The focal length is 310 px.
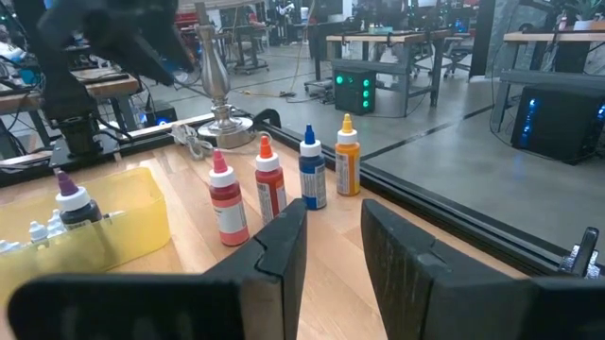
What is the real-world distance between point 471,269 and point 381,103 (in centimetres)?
467.3

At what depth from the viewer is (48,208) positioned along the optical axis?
388 mm

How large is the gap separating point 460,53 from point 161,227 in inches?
216.06

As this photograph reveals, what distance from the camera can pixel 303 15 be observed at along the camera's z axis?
4.871 metres

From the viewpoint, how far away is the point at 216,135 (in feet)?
2.204

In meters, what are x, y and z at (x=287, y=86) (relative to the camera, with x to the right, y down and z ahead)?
(-0.208, -1.374, 5.015)

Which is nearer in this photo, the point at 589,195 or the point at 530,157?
the point at 589,195

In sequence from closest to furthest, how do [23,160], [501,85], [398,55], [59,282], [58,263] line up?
[59,282], [58,263], [23,160], [501,85], [398,55]

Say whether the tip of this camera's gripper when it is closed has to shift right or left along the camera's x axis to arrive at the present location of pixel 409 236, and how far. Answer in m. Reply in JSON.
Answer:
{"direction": "right", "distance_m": 0.018}

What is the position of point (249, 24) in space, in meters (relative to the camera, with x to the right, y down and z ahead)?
(-0.825, -2.343, 4.876)

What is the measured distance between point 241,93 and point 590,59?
4.296m

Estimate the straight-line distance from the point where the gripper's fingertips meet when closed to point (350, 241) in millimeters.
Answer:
273

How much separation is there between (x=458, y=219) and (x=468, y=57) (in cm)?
550.2

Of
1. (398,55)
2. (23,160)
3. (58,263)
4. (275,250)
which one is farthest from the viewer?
(398,55)

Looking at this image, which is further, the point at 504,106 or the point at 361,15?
the point at 361,15

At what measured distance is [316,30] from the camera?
456.2 centimetres

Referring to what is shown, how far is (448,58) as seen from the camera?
490.3cm

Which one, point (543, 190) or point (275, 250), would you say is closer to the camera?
point (275, 250)

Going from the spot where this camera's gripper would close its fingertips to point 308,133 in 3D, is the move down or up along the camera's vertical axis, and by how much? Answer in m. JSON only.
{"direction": "up", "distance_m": 0.065}

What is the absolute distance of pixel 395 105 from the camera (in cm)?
435.1

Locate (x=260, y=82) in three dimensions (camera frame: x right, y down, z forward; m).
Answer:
(-0.670, -1.460, 5.096)

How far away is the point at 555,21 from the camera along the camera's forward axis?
2592 mm

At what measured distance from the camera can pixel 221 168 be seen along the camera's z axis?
13.32 inches

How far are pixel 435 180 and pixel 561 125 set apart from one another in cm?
127.4

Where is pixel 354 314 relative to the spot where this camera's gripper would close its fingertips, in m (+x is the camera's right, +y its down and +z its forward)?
(0.040, 0.114, 0.170)

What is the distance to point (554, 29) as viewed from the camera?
251.2 cm

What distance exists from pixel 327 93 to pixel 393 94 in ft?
3.445
